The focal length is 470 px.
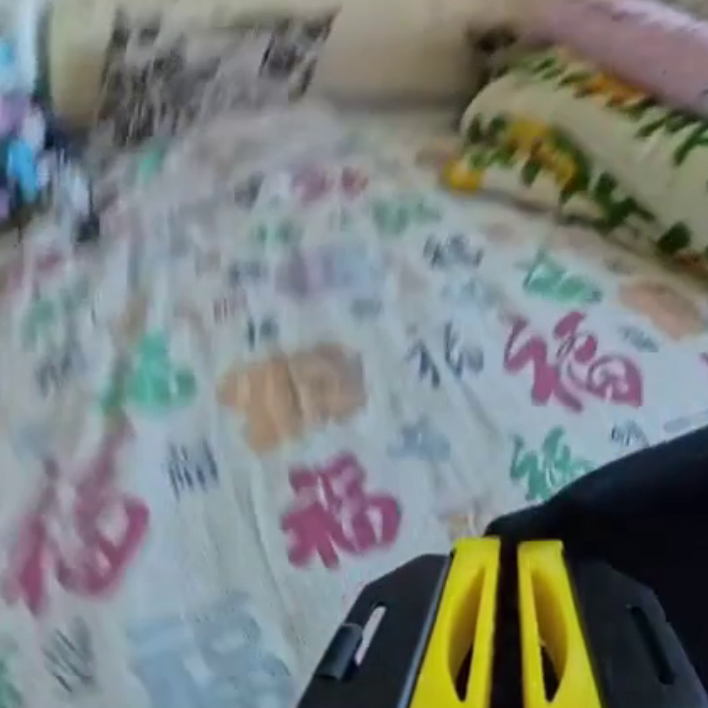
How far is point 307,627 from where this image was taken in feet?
1.306

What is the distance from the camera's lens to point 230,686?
363mm

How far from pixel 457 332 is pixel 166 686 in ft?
1.915

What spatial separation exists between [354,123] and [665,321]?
3.826ft

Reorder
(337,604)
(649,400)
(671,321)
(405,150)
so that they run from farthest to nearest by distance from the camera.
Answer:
(405,150) > (671,321) > (649,400) > (337,604)

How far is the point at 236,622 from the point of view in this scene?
410 mm

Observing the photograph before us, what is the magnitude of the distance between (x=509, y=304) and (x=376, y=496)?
16.72 inches

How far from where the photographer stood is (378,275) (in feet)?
2.751

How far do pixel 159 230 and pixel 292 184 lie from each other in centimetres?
31.2

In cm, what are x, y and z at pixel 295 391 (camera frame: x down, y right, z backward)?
(4.7, -7.6, -63.7)

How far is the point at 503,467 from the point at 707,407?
1.260 ft

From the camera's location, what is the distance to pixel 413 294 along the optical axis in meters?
0.789

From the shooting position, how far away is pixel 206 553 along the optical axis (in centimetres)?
46.8

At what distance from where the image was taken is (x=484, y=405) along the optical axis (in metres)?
0.594

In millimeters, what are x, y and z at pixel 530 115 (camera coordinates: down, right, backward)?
(-616, 374, -1097)

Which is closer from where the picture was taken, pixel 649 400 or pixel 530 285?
pixel 649 400

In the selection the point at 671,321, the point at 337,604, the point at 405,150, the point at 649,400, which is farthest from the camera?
the point at 405,150

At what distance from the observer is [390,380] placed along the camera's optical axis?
25.17 inches

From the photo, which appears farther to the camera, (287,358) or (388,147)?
(388,147)

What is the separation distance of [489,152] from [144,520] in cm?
109.9

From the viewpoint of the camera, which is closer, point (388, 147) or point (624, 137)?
point (624, 137)

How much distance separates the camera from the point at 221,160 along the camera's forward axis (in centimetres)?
120.7

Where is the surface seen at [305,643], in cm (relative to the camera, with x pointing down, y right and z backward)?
(25.6, -5.8, -38.7)
